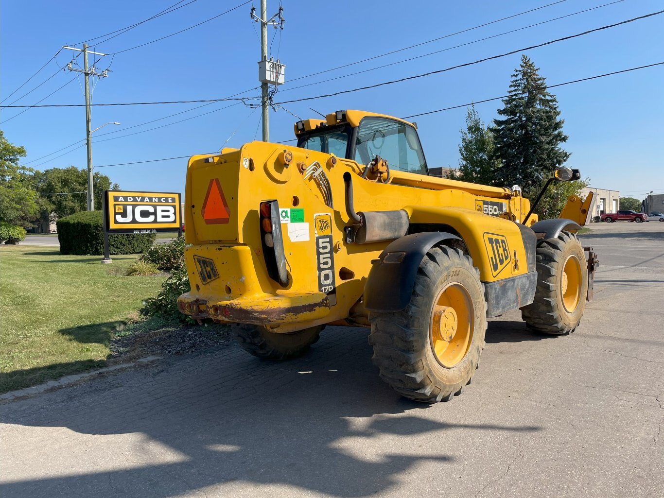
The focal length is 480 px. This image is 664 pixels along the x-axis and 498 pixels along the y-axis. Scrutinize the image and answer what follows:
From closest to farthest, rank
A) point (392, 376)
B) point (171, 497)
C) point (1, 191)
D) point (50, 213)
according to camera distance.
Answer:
1. point (171, 497)
2. point (392, 376)
3. point (1, 191)
4. point (50, 213)

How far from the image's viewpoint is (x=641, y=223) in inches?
2147

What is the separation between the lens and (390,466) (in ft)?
10.0

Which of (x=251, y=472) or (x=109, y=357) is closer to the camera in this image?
(x=251, y=472)

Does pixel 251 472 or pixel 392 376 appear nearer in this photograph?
pixel 251 472

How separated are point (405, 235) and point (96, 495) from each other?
3.21m

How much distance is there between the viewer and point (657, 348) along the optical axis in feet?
18.1

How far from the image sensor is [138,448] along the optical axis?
11.2 feet

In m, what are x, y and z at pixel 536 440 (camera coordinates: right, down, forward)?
(1.44, 1.35, 3.35)

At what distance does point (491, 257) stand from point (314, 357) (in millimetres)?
2285

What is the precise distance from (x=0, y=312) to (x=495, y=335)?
26.3 feet

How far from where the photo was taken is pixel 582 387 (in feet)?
14.3

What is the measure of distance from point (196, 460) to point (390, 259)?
2.07 metres

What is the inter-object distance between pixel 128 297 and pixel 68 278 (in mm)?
3943

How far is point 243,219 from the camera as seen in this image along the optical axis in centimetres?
374

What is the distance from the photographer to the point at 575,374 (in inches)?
185

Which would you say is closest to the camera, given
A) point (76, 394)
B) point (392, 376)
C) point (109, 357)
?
point (392, 376)

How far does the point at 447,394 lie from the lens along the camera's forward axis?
13.0 feet

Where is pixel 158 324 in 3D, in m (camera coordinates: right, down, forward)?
(-2.67, 1.17, 7.34)

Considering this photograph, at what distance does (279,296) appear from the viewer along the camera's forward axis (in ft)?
12.4

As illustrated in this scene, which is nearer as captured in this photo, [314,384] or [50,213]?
[314,384]

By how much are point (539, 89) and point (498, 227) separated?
18314 mm

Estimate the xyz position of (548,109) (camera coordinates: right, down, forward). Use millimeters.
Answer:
(15904, -10282, 34906)
